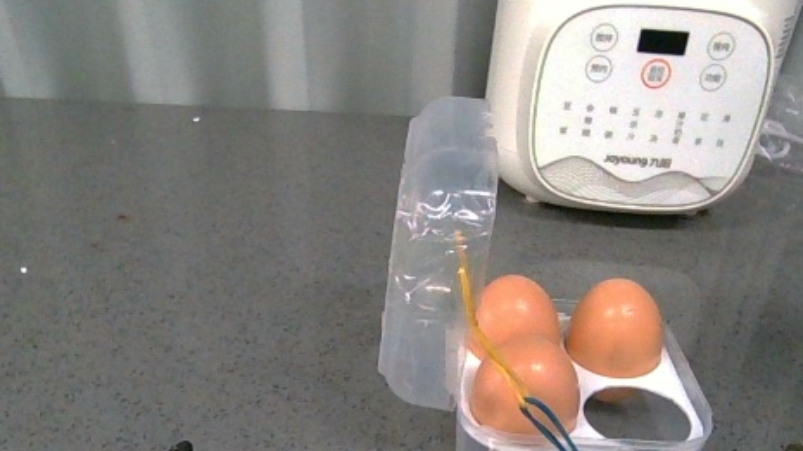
Q: From this photo, how wide is the plain brown egg at pixel 617,327? Roughly is fine.
A: 4 cm
Q: which of the plain brown egg at pixel 617,327 and the white kitchen machine at pixel 648,11 does the camera see from farther away
A: The white kitchen machine
Q: Give the 3D distance separating the white kitchen machine at pixel 648,11 and the plain brown egg at pixel 617,327. Roughly is fine.
A: 25 cm
